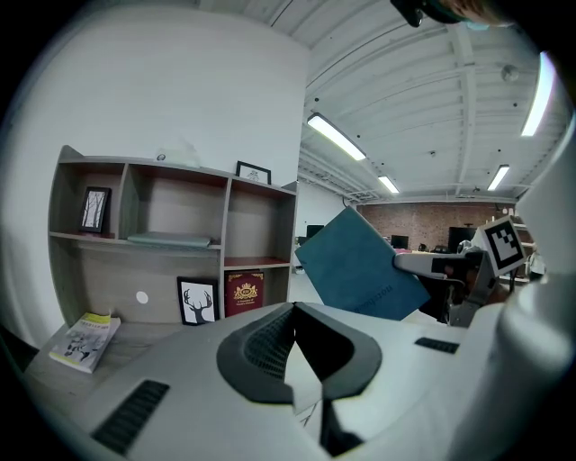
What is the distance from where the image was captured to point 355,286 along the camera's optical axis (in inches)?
8.11

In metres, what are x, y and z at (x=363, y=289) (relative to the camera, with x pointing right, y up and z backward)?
(0.119, -0.091, -0.198)

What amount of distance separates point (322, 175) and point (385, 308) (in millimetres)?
4075

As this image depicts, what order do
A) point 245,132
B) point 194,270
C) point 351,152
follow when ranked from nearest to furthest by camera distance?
point 194,270 → point 245,132 → point 351,152

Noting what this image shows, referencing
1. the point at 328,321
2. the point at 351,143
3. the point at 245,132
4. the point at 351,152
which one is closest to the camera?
the point at 328,321

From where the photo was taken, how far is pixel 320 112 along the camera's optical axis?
1.612 metres

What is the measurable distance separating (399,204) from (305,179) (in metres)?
3.355

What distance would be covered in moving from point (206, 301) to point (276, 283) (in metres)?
0.298

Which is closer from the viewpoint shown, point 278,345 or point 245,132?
point 278,345

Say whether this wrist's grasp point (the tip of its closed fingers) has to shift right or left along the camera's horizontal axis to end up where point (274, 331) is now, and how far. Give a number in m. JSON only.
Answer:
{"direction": "left", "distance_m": 0.018}

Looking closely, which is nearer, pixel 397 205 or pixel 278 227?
pixel 278 227

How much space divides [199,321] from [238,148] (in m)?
0.719

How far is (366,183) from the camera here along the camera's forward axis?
3.696 metres

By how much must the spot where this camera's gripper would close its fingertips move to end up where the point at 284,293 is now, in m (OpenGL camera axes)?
(-0.030, -0.192, -0.426)

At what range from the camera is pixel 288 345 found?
91 millimetres

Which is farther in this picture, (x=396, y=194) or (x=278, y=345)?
(x=396, y=194)

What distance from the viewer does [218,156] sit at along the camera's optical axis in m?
0.453

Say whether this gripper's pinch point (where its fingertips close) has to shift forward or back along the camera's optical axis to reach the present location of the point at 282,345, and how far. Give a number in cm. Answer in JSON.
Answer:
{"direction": "back", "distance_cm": 2.7}

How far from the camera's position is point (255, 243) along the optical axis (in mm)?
571

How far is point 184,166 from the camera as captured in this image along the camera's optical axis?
0.297 m

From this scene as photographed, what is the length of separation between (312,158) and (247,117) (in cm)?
265.7

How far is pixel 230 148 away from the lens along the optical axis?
1.563ft

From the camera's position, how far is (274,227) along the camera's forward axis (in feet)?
2.017

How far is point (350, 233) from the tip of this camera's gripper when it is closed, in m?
0.167

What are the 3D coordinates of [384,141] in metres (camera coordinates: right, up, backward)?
(1.712, 1.675, -1.893)

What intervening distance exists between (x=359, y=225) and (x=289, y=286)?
1.310 ft

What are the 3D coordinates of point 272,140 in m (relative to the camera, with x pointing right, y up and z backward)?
(-0.087, 0.448, -0.576)
